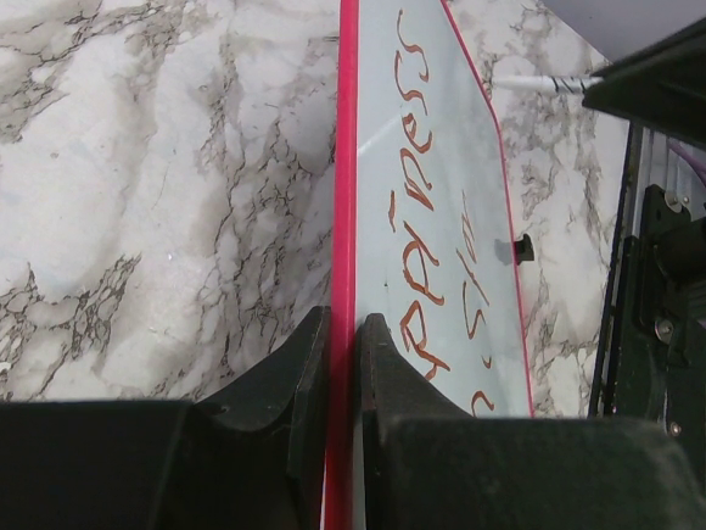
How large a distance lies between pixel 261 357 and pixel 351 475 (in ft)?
0.68

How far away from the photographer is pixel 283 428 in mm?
68

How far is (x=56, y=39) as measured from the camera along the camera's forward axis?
0.32 metres

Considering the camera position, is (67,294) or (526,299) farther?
(526,299)

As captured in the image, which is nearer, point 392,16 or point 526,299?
point 392,16

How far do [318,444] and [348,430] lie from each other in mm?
15

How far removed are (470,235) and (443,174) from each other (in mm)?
47

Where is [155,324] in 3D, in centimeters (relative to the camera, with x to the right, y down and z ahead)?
(-12.0, 3.6, 29.1)

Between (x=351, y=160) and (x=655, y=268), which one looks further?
(x=655, y=268)

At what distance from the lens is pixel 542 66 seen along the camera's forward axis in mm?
561

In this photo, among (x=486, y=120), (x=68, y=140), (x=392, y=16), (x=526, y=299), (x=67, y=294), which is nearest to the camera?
(x=392, y=16)

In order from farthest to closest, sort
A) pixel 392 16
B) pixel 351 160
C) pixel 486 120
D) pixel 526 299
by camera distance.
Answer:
pixel 526 299, pixel 486 120, pixel 392 16, pixel 351 160

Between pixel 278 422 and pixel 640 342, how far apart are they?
504 millimetres

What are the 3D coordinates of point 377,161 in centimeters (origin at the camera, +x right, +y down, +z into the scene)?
(0.9, -3.8, 17.7)

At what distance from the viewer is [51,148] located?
0.984ft

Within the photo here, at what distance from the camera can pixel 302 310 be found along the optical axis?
0.33 meters

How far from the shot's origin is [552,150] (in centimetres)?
51.4

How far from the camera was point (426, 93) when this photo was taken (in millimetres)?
248

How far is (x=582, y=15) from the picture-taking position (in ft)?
2.06

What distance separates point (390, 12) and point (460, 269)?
12.9 centimetres

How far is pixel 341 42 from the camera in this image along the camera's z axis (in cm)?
17.9

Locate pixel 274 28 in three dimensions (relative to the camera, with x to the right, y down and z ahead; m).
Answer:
(-0.067, -0.201, 0.406)

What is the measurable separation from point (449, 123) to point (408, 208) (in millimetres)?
108
